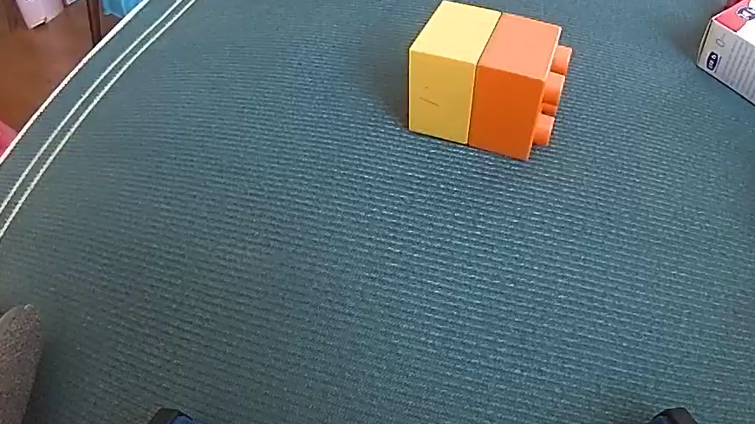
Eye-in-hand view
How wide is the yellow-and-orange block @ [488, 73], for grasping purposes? Maybe 4.5 cm.
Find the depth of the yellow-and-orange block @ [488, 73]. It's roughly 14.0 cm from the lens.
